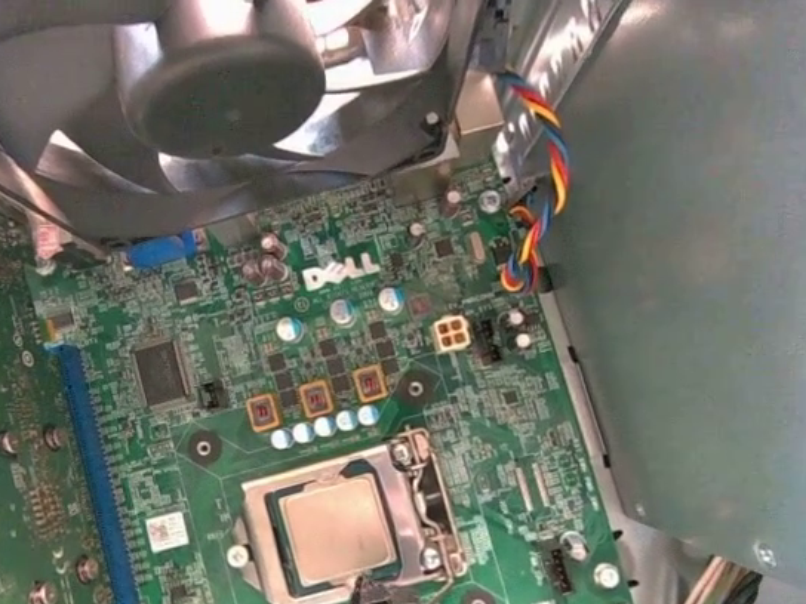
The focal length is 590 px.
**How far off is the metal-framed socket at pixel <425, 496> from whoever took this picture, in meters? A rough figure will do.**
0.20 meters

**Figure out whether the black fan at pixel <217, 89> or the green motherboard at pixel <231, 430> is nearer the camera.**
the black fan

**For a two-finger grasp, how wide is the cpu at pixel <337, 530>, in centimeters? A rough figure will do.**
3 centimeters

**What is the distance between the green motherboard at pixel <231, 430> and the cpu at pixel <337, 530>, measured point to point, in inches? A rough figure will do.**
2 inches

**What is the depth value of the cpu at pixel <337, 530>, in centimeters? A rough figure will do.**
19 centimeters

